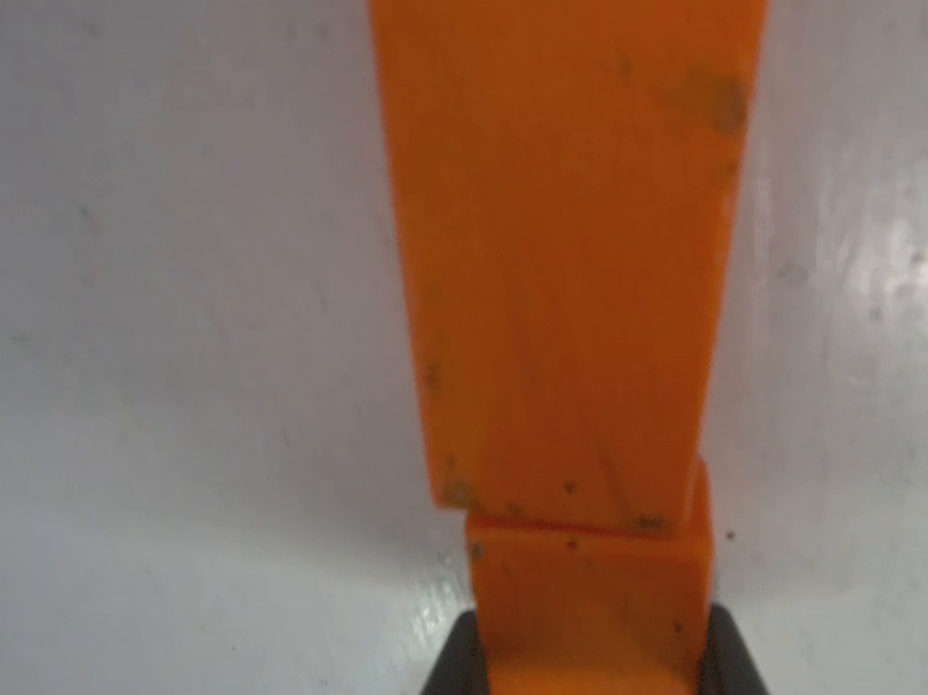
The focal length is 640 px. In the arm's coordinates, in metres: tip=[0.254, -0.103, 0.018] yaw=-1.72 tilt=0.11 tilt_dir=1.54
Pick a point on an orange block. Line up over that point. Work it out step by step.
Orange block: pixel (592, 665)
Going straight down, the gripper lands at: (557, 630)
Error right in the picture ~ 0.005 m
Error up in the picture ~ 0.012 m (measured in the arm's xy plane; from this camera angle, the point appears below the landing spot)
Picture right, in the arm's axes = (cos(yaw), sin(yaw)) = (cos(-1.72), sin(-1.72)) = (-0.149, -0.989)
Picture up, in the arm's axes = (-sin(yaw), cos(yaw)) = (0.989, -0.149)
Move = error right * picture right + error up * picture up = 0.005 * (-0.149, -0.989) + 0.012 * (0.989, -0.149) = (0.011, -0.007) m
Target = tip + move = (0.254, -0.103) + (0.011, -0.007) = (0.265, -0.110) m
Distance to move = sqrt(0.011**2 + (-0.007)**2) = 0.013 m
Already lined up (within 0.02 m)? 0.013 < 0.02, so yes
